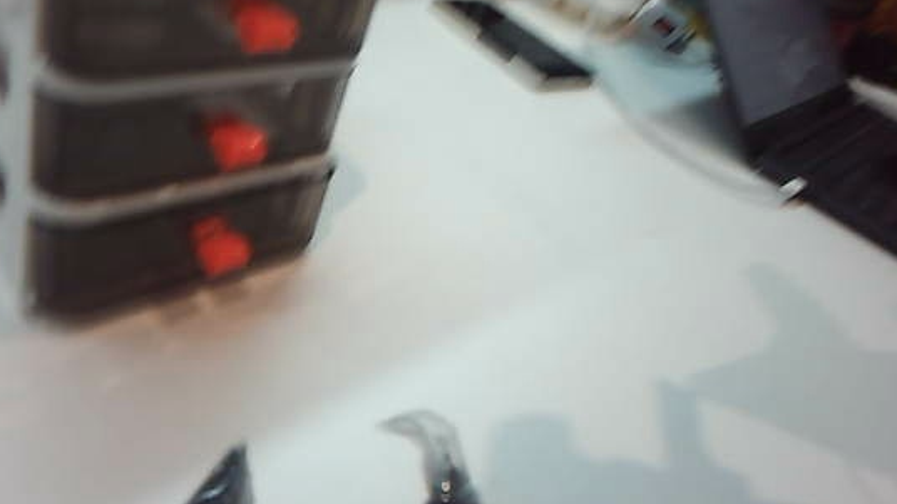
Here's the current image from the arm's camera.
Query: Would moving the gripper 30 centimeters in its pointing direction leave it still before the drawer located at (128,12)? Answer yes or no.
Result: no
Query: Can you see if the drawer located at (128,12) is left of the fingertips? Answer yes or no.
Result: yes
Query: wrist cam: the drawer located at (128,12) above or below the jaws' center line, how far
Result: 0.5 centimeters up
